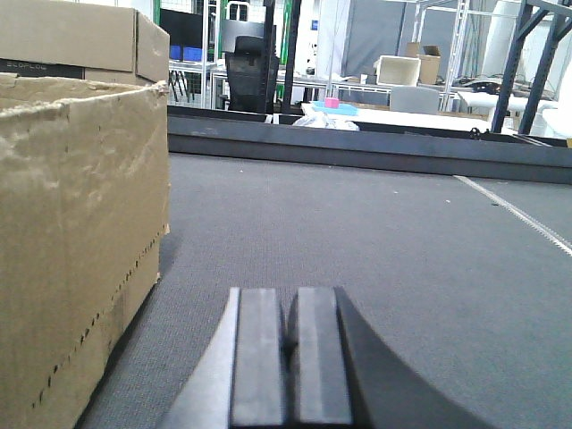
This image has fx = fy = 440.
Verify: the spot at pixel (469, 315) has smaller depth from the camera than the spot at pixel (105, 332).
no

Give an estimate of the distance between the spot at pixel (93, 114) and the spot at pixel (30, 315). I need it in millimetres. Just the number.
111

How far away does the spot at pixel (340, 167) sit from the point where this was shot (millimetres)? Just the number.
1027

In terms of distance to the camera, which is greater: the spot at pixel (189, 128) or the spot at pixel (30, 315)?
spot at pixel (189, 128)

how far away is the spot at pixel (93, 114) from the camera in this shot
I need it in millimetres. Just the number.
247

